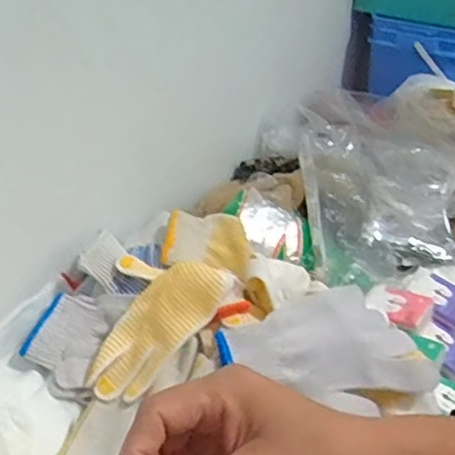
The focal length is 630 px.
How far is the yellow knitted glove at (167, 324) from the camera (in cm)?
61.3
